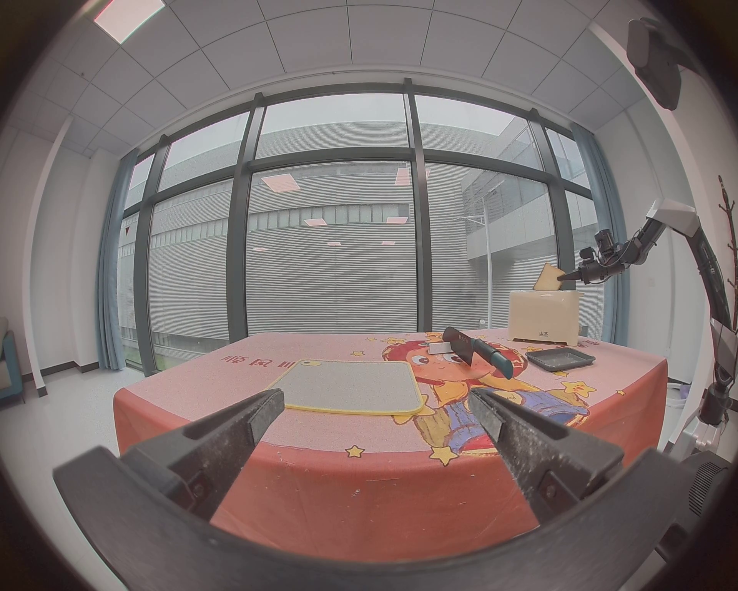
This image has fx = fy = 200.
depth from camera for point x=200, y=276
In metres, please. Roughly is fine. about 1.49 metres
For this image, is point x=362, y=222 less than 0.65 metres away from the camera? no
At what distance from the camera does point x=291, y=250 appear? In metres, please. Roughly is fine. about 1.51 metres
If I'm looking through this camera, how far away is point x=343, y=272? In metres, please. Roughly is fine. about 1.50 metres
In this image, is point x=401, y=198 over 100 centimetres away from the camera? yes
